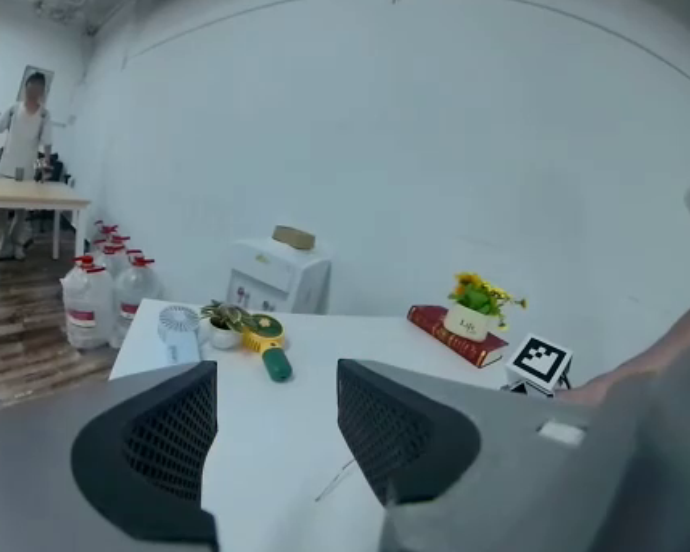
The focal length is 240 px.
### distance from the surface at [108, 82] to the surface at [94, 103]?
roughly 43.8 cm

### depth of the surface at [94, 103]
roughly 149.9 cm

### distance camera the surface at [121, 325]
roughly 107.8 cm

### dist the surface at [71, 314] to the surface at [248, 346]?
roughly 133.9 cm

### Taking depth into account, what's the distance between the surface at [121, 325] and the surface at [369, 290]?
roughly 143.2 cm

